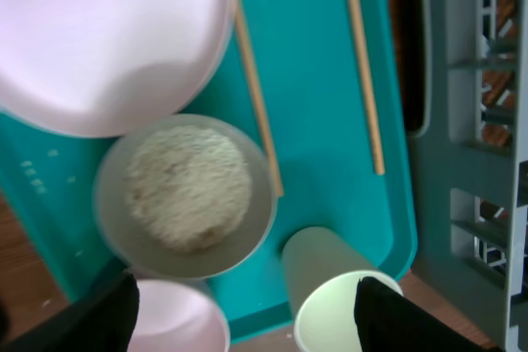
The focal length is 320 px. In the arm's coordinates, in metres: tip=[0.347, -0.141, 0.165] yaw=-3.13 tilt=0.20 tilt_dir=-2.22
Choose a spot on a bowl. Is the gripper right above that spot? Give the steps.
Bowl: at (153, 259)
Spot straight below the gripper: (221, 160)
Offset right in the picture ≈ -0.054 m
Offset up in the picture ≈ -0.073 m
Picture right, in the arm's axes = (cos(yaw), sin(yaw)) = (cos(-3.13), sin(-3.13)) = (-1.000, -0.012)
Picture up, in the arm's axes = (-sin(yaw), cos(yaw)) = (0.012, -1.000)
Move = offset right · picture right + offset up · picture up = -0.054 · (-1.000, -0.012) + (-0.073) · (0.012, -1.000) = (0.053, 0.074) m
New position = tip + move = (0.347, -0.141) + (0.053, 0.074) = (0.400, -0.067) m
Distance to move = √(0.053² + 0.074²) = 0.091 m
Lined up (within 0.02 m)? 0.091 ≥ 0.02, so no
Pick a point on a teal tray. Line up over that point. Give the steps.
Teal tray: at (42, 162)
Spot straight below the gripper: (221, 160)
Offset right in the picture ≈ -0.135 m
Offset up in the picture ≈ -0.001 m
Picture right, in the arm's axes = (cos(yaw), sin(yaw)) = (cos(-3.13), sin(-3.13)) = (-1.000, -0.012)
Picture up, in the arm's axes = (-sin(yaw), cos(yaw)) = (0.012, -1.000)
Move = offset right · picture right + offset up · picture up = -0.135 · (-1.000, -0.012) + (-0.001) · (0.012, -1.000) = (0.135, 0.003) m
New position = tip + move = (0.347, -0.141) + (0.135, 0.003) = (0.482, -0.138) m
Distance to move = √(0.135² + 0.003²) = 0.135 m
Already lined up (within 0.02 m)? 0.135 ≥ 0.02, so no
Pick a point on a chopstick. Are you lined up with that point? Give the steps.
Chopstick: at (248, 60)
Spot straight below the gripper: (221, 160)
Offset right in the picture ≈ 0.021 m
Offset up in the picture ≈ 0.075 m
Picture right, in the arm's axes = (cos(yaw), sin(yaw)) = (cos(-3.13), sin(-3.13)) = (-1.000, -0.012)
Picture up, in the arm's axes = (-sin(yaw), cos(yaw)) = (0.012, -1.000)
Move = offset right · picture right + offset up · picture up = 0.021 · (-1.000, -0.012) + 0.075 · (0.012, -1.000) = (-0.020, -0.075) m
New position = tip + move = (0.347, -0.141) + (-0.020, -0.075) = (0.327, -0.216) m
Distance to move = √((-0.020)² + (-0.075)²) = 0.078 m
Lined up (within 0.02 m)? 0.078 ≥ 0.02, so no
